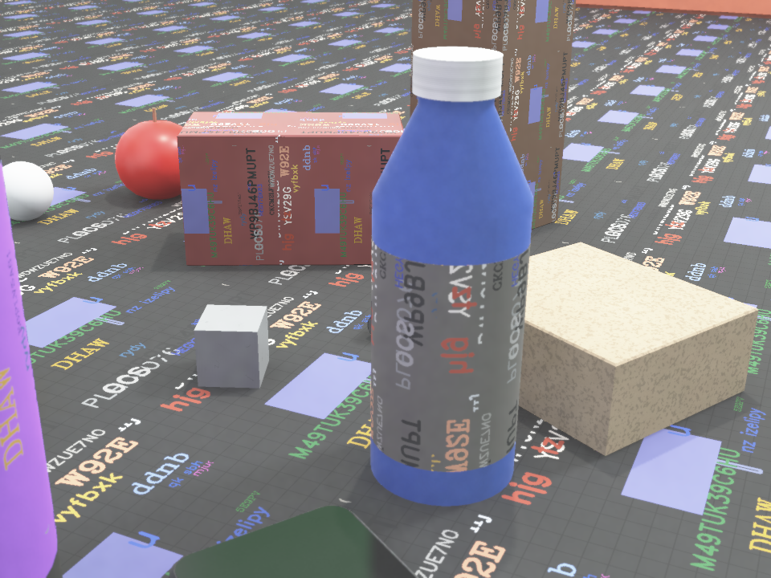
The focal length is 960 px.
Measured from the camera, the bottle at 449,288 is 32 cm away.
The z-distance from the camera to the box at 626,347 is 38 cm.
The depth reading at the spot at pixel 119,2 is 187 cm.
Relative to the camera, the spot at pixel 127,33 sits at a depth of 148 cm.
